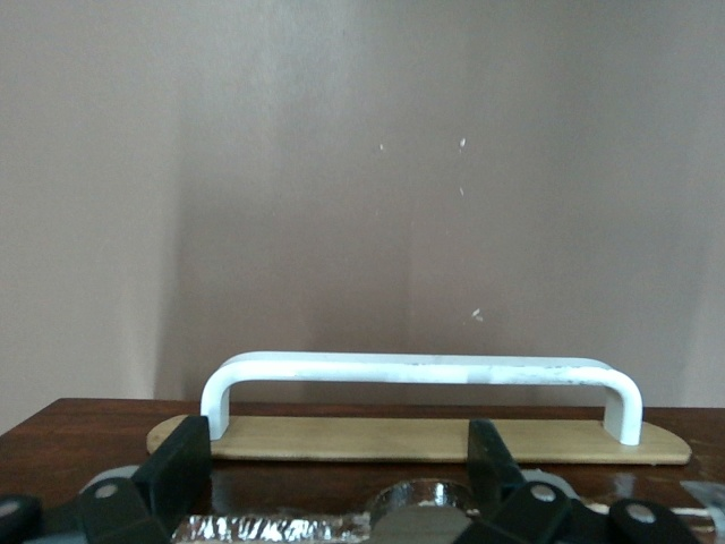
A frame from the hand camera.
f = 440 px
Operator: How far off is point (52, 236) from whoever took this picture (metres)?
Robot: Point (52, 236) sits about 0.301 meters away.
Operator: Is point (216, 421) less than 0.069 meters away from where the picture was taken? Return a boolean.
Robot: False
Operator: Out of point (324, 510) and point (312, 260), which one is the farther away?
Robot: I'd go with point (312, 260).
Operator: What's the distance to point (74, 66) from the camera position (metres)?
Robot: 0.283 meters or so.
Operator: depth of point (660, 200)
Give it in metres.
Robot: I'd say 0.311 meters.
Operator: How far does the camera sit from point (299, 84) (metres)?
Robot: Looks like 0.290 meters.
